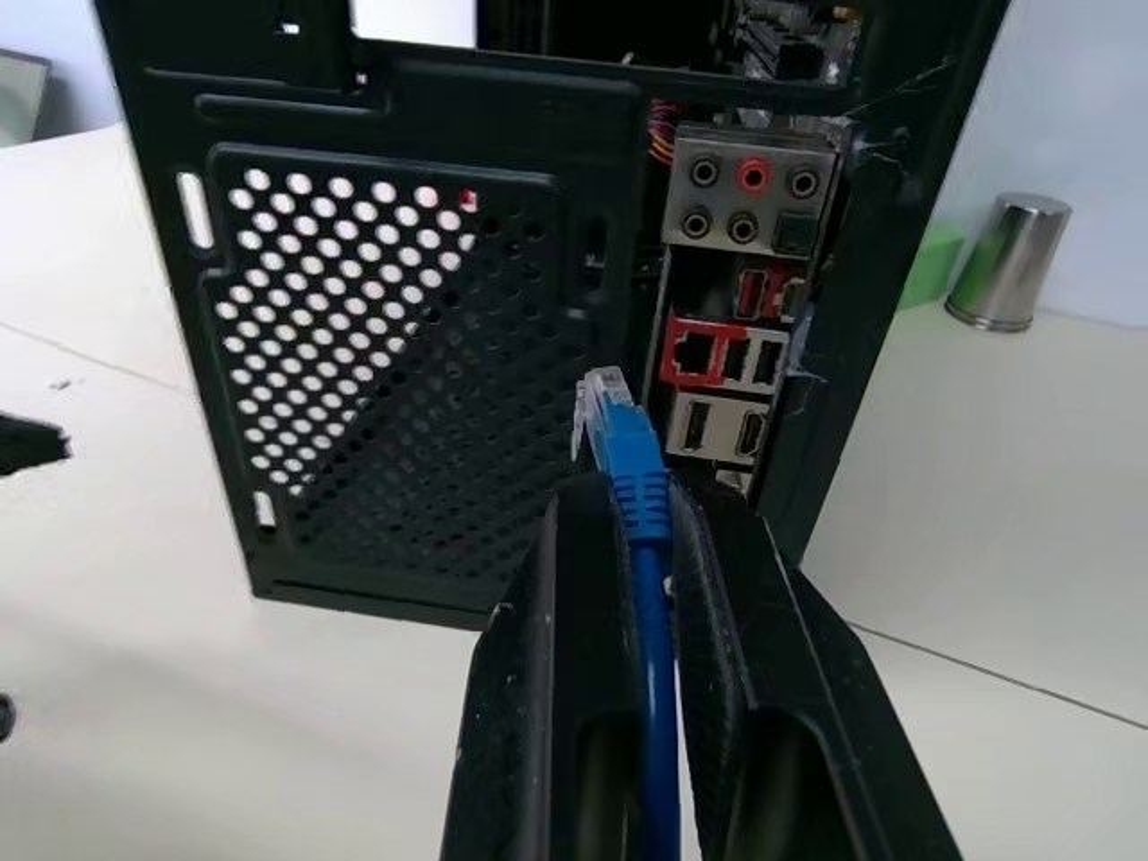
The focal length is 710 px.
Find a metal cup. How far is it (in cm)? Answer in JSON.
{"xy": [1005, 262], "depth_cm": 47.6}
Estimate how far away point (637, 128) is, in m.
0.158
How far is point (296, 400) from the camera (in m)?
0.212
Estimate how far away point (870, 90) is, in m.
0.145
